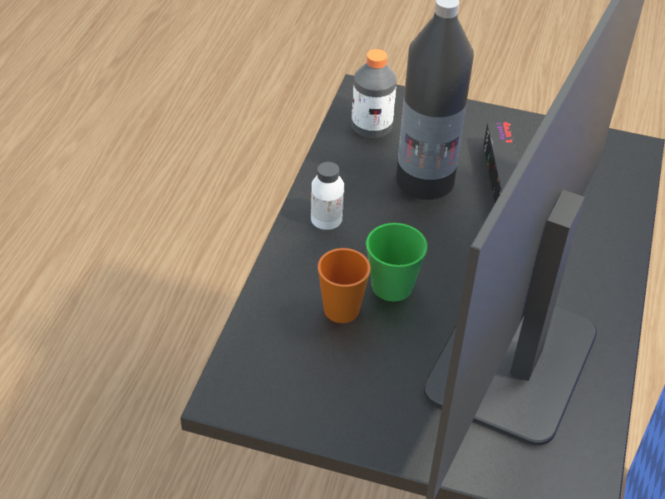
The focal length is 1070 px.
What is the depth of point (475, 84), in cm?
329.1
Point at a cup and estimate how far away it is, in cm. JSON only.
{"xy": [342, 272], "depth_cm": 141.4}
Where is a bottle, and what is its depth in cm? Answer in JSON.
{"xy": [434, 105], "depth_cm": 145.6}
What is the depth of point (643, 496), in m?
2.04
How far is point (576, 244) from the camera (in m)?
1.53
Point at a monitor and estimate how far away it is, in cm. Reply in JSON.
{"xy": [531, 268], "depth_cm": 118.8}
